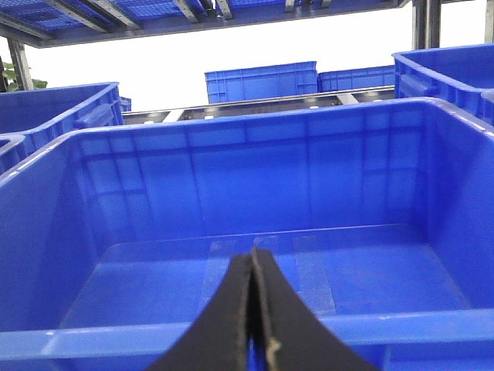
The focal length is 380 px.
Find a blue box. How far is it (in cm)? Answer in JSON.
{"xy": [43, 114], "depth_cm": 79.2}
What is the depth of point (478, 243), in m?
0.337
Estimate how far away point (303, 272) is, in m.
0.424
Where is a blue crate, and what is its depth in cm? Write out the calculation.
Pixel: (294, 79)
Edge pixels: (207, 88), (317, 76)
Apparent span = sqrt((317 - 207)^2 + (88 - 76)^2) = 111 px
Real span: about 43.1 cm
Distance from the camera = focal length * real span / apparent span = 380 * 43.1 / 111 = 147.5 cm
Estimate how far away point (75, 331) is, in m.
0.170
